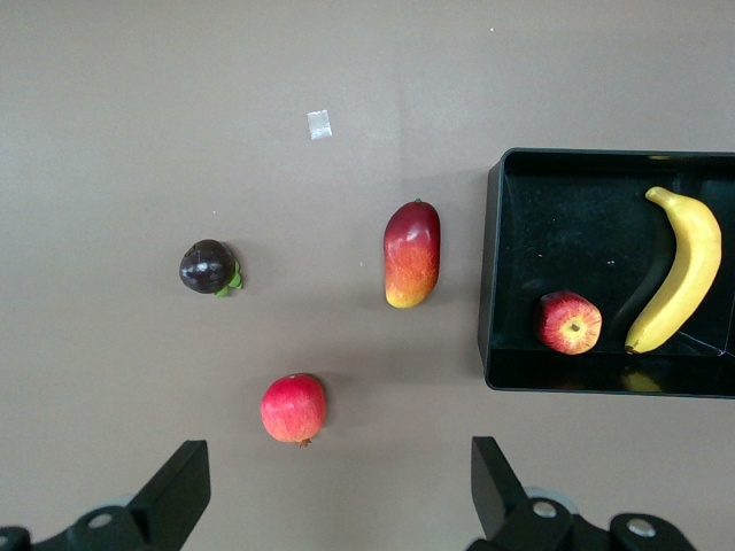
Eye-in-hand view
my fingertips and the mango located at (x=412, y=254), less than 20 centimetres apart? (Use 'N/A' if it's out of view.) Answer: No.
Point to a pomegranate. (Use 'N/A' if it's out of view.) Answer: (x=293, y=409)
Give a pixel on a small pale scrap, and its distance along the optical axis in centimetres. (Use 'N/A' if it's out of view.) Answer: (x=318, y=125), 50.7 centimetres
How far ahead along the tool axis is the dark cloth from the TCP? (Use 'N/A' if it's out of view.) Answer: N/A
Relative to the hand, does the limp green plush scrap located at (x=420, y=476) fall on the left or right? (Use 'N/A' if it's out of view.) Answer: N/A
